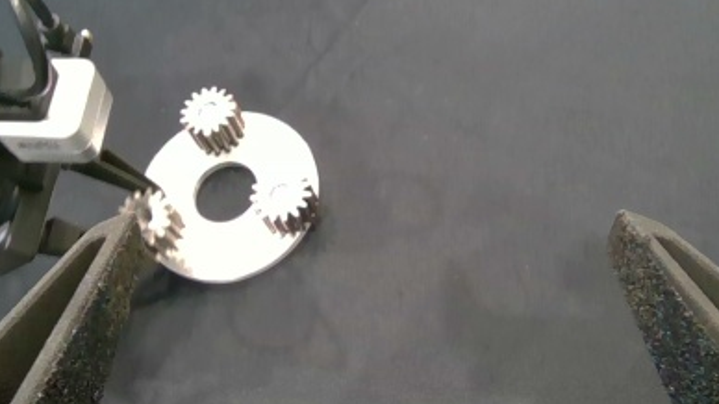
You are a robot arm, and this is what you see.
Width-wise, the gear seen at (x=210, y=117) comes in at 4.8 cm.
